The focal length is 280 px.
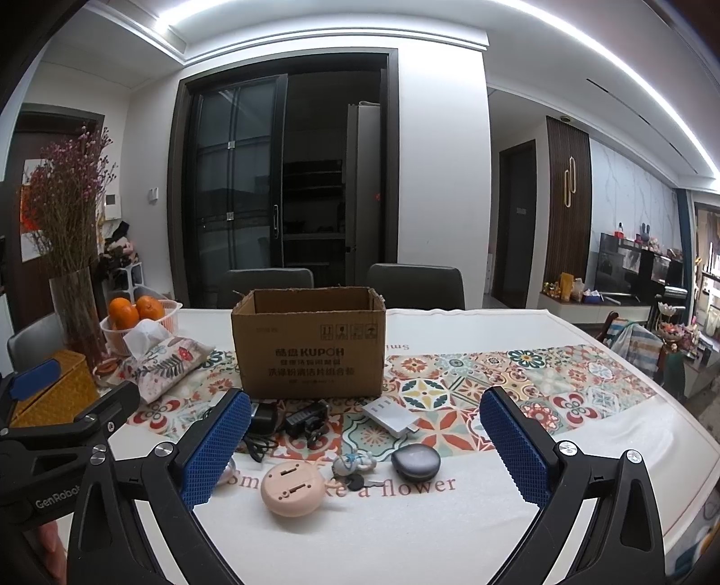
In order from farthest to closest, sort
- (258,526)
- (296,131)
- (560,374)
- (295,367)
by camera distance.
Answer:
(296,131)
(560,374)
(295,367)
(258,526)

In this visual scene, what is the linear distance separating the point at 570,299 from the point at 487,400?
290.5 centimetres

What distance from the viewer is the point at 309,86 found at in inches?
66.47

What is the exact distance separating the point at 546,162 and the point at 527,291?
1.497m

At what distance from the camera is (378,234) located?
1.793m

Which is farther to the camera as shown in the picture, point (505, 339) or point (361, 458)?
point (505, 339)

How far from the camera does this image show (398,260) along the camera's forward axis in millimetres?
1640

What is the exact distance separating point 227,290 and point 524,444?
3.312 feet

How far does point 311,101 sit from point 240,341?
264.2 centimetres

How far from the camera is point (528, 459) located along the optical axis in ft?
0.226

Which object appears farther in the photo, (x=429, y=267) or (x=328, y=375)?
(x=429, y=267)

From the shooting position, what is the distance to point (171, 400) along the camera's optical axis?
388mm

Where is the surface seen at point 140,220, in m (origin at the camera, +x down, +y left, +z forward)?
(-0.663, 1.649, 1.474)

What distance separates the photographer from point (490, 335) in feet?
2.221

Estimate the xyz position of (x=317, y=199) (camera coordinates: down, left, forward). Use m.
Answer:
(-1.458, 0.609, 3.430)

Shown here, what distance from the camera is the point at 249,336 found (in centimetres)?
38.0

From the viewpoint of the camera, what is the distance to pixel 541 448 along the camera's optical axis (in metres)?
0.067

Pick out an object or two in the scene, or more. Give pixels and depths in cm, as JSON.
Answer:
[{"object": "grey oval case", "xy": [415, 461], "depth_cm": 28.1}, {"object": "white power strip", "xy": [390, 417], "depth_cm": 37.2}]
